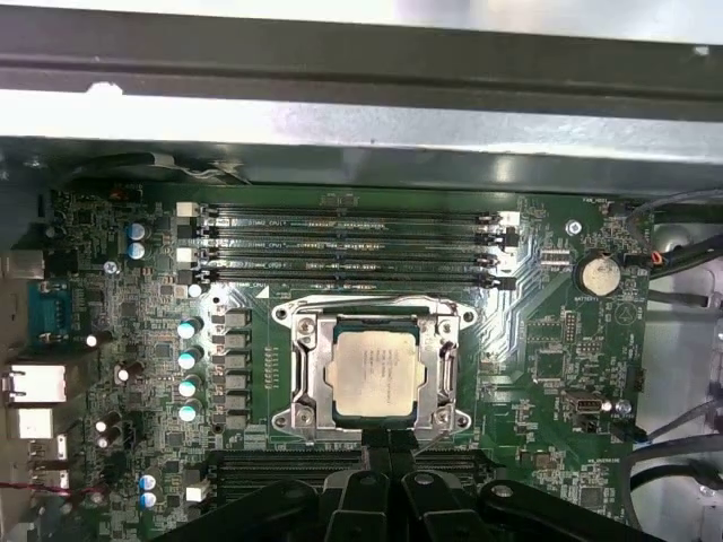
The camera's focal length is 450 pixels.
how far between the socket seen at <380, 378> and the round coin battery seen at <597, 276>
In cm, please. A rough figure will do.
12cm.
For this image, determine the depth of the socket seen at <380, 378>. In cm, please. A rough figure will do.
22cm.
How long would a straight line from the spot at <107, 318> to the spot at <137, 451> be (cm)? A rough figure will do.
7cm.
